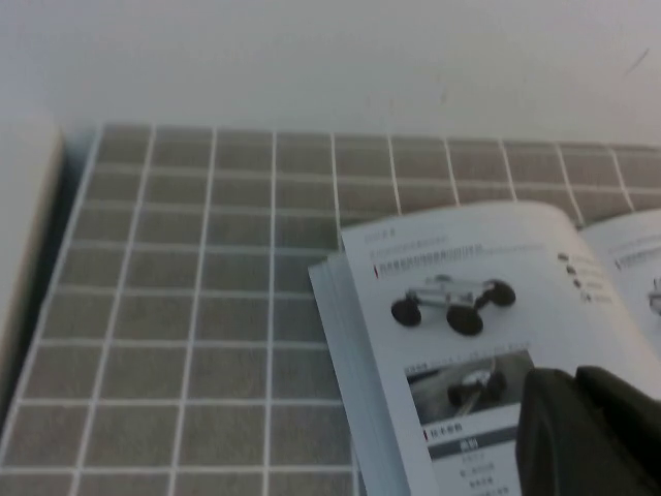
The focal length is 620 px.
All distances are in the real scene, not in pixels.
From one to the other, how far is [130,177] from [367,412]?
0.283 metres

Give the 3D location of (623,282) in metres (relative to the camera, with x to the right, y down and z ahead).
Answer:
(0.231, 0.020, 0.489)

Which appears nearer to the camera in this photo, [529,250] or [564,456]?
[564,456]

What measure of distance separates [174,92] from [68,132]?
0.107 m

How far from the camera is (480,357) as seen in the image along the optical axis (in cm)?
38.4

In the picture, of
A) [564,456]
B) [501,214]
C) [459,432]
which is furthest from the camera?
[501,214]

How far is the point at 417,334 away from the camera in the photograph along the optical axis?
15.49 inches

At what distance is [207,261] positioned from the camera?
1.538 feet

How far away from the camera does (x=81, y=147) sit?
56.4cm

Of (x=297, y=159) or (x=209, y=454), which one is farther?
(x=297, y=159)

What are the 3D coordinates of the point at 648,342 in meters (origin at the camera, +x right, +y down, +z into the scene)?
(0.222, 0.059, 0.434)

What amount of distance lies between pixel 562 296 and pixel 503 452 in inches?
4.96

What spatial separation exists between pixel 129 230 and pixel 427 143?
285 mm

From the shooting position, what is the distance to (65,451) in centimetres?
35.9

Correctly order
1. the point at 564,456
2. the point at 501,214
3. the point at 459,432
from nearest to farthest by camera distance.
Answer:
the point at 564,456 < the point at 459,432 < the point at 501,214

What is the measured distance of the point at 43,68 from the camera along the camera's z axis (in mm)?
499

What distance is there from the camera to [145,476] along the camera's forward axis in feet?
1.160

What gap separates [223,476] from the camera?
1.177 feet

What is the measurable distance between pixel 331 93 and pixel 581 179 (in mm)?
247

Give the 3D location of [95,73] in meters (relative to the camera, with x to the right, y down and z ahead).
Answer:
(-0.186, -0.147, 0.505)

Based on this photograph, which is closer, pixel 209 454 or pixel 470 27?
pixel 209 454

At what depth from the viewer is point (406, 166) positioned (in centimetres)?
56.9

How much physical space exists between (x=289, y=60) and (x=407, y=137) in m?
0.141
